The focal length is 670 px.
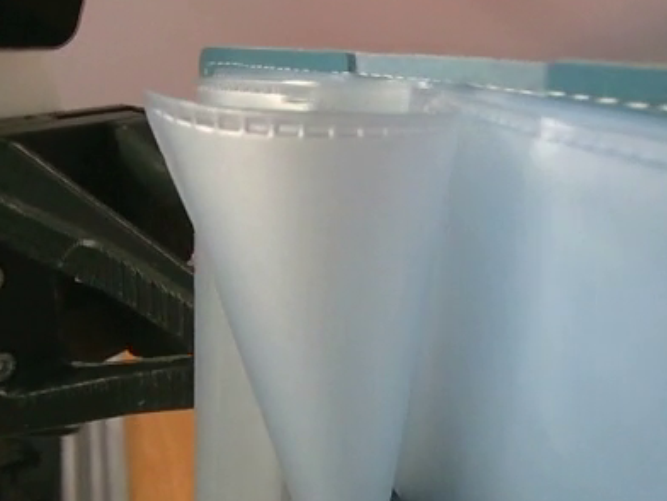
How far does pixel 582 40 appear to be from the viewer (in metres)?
0.677

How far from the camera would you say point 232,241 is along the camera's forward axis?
0.075m

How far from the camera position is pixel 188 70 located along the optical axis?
0.596 metres

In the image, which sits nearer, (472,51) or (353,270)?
(353,270)

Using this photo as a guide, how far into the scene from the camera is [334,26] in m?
0.601

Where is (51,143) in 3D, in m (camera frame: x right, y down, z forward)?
(-0.066, -0.025, 0.160)

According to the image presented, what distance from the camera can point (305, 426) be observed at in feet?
0.246

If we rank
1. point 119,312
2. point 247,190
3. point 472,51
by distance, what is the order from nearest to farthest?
point 247,190
point 119,312
point 472,51

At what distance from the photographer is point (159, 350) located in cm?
16.7

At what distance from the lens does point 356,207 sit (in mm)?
70

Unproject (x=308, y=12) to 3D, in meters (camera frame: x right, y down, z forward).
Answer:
(-0.021, -0.204, 0.586)

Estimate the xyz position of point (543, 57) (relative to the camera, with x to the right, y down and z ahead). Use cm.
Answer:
(21.3, -19.5, 68.1)

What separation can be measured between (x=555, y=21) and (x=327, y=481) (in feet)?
2.188

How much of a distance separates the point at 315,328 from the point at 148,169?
10.4cm

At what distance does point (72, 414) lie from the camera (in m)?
0.147

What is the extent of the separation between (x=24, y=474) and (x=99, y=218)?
1.434ft

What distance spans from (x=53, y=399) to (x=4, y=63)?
0.086 metres

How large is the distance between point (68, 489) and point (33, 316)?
40.8cm

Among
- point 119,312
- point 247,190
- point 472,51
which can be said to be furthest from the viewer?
point 472,51

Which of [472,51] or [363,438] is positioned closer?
[363,438]

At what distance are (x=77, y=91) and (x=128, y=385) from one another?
1.648ft

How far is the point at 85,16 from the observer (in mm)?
542

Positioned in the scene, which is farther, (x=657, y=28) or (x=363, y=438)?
(x=657, y=28)
